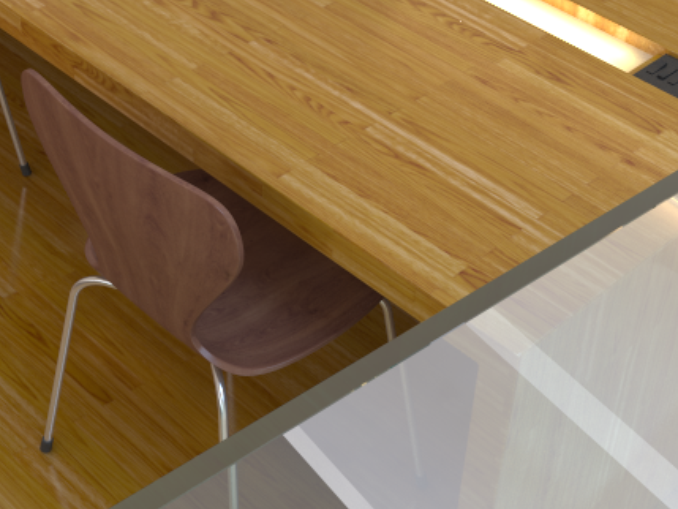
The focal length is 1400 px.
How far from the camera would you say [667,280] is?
4.90 feet

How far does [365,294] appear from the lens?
1823 mm

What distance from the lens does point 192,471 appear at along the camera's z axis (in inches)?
43.4

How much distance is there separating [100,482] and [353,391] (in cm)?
99

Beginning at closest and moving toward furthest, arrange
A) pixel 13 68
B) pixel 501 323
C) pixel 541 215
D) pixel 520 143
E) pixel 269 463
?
pixel 269 463, pixel 501 323, pixel 541 215, pixel 520 143, pixel 13 68

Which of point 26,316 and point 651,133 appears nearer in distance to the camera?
point 651,133

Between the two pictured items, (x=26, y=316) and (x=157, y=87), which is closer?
(x=157, y=87)

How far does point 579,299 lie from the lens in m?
1.37

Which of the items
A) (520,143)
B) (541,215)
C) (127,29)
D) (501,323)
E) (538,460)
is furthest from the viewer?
(127,29)

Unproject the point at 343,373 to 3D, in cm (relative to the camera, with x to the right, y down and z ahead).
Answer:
(0, 10, 119)

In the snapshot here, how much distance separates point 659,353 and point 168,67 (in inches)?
28.3

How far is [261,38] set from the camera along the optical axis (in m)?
1.88

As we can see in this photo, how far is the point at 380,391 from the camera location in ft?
3.96

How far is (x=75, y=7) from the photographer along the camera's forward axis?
192cm

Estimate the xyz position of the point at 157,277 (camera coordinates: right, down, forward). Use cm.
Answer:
(-21, 3, 166)

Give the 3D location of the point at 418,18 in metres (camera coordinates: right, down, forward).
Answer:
(0.11, -0.33, 1.94)

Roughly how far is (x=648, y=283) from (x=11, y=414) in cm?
109

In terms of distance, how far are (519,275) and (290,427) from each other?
28 centimetres

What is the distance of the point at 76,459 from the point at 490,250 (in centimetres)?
83

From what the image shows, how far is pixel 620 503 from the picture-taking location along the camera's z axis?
1753 millimetres

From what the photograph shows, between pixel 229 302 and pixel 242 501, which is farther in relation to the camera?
pixel 229 302

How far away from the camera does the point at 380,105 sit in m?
1.78

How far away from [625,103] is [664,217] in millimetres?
432
